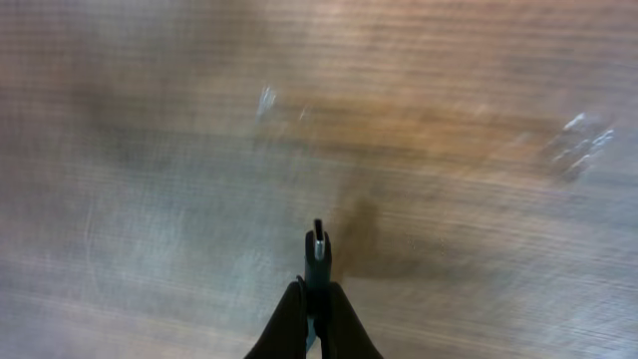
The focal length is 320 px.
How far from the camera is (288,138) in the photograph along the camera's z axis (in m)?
0.097

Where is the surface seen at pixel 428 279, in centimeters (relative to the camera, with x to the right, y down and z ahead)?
(3.5, 3.2, 10.1)

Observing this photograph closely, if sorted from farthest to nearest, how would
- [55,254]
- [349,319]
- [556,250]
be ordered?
1. [55,254]
2. [556,250]
3. [349,319]

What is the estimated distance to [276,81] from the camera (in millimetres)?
92

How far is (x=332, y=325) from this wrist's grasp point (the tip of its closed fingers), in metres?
0.028

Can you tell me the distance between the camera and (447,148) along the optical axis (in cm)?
8.9

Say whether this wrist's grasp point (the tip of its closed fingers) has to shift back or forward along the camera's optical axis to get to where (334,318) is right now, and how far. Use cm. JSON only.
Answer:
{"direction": "back", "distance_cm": 2.5}

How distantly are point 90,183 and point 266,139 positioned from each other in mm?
71

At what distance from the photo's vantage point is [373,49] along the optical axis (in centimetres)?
8.5

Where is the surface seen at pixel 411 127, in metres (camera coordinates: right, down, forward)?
(0.026, -0.014, 0.089)

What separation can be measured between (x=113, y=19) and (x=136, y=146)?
3.9 centimetres

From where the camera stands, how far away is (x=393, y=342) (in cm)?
11.1

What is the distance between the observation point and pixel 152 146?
0.350 ft

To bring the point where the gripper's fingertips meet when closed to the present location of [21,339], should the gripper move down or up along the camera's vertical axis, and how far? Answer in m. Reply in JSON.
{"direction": "down", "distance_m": 0.040}

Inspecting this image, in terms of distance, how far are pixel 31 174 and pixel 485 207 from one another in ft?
0.518

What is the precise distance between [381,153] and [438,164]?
16mm

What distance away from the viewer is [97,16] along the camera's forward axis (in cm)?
9.7

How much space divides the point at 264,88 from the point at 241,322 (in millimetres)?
86

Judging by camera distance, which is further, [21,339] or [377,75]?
[21,339]

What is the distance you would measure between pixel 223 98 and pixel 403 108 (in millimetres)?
52

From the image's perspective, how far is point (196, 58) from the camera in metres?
0.095

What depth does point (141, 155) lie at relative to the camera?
0.356 ft

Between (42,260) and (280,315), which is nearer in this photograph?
(280,315)

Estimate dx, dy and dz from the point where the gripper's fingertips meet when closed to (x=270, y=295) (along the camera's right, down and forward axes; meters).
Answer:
(-0.016, 0.007, 0.020)

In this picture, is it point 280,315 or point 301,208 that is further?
point 301,208

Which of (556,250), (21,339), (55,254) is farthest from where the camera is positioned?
(21,339)

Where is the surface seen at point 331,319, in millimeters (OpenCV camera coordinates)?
(3, 30, 69)
